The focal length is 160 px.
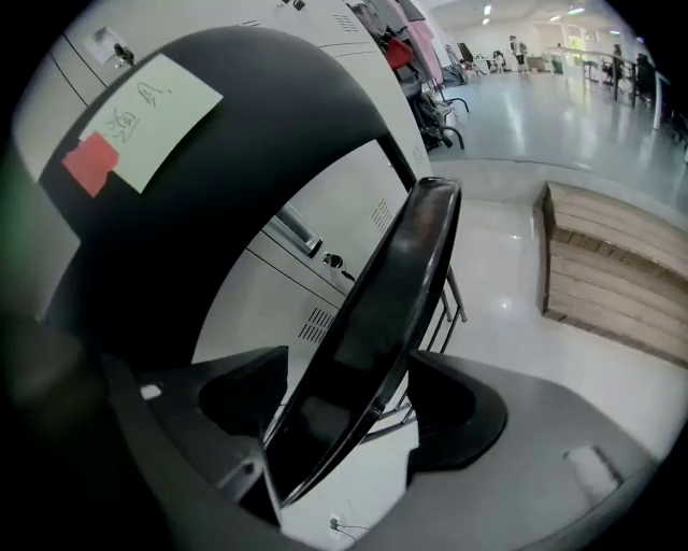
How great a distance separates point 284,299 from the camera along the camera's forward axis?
0.790 feet

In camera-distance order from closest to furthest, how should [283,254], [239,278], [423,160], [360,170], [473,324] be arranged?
[239,278] → [283,254] → [360,170] → [423,160] → [473,324]

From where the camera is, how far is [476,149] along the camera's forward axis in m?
0.694

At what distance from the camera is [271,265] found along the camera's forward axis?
0.217 m

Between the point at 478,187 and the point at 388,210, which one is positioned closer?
the point at 388,210

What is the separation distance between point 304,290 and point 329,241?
9.4 centimetres

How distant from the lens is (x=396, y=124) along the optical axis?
0.330 m

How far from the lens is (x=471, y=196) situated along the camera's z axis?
916mm

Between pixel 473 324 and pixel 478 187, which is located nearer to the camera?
pixel 473 324

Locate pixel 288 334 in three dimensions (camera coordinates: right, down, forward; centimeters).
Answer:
(-10.2, 10.9, 25.8)

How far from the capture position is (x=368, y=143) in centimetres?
28.7

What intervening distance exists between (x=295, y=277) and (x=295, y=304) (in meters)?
0.046

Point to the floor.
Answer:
[507, 307]

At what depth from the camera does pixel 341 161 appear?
25.6 centimetres

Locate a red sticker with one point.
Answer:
(90,164)

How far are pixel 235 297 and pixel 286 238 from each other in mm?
108

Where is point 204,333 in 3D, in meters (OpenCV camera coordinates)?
(-0.189, 0.082, 0.164)

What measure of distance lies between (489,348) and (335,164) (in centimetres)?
92.4

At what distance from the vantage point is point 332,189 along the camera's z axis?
25.9 centimetres
